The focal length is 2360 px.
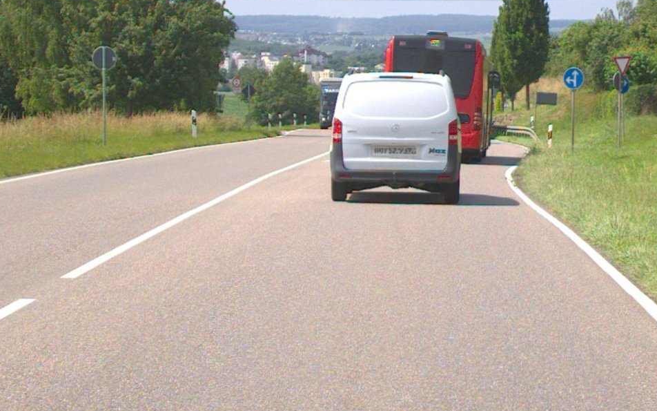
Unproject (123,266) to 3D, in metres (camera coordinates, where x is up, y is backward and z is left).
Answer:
(-0.51, -20.21, 1.74)

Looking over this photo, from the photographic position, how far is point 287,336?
14724mm

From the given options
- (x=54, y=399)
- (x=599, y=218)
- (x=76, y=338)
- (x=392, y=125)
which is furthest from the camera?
(x=392, y=125)

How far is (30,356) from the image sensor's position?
44.1 ft

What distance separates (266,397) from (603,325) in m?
4.43

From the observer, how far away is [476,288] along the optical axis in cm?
1860

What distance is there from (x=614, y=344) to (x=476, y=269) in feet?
20.3

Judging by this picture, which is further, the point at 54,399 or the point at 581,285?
the point at 581,285

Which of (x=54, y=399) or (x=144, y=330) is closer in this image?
(x=54, y=399)

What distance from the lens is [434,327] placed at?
605 inches

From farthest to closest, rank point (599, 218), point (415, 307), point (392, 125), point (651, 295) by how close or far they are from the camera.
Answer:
point (392, 125)
point (599, 218)
point (651, 295)
point (415, 307)

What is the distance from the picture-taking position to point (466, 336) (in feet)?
49.3

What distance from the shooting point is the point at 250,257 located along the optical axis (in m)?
21.5

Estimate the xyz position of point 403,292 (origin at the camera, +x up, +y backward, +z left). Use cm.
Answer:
(-66, -1820, -58)

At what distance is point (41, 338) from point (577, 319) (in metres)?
3.89

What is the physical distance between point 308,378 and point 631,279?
24.9 ft

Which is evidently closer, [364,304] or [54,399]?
[54,399]

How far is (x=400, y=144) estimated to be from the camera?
32811mm

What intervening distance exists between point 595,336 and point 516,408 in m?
3.72

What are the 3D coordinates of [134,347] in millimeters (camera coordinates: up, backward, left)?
(-824, -13999, 1139)

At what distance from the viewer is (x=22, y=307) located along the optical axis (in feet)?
53.3

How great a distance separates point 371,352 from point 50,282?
205 inches

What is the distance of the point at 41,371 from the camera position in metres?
12.7
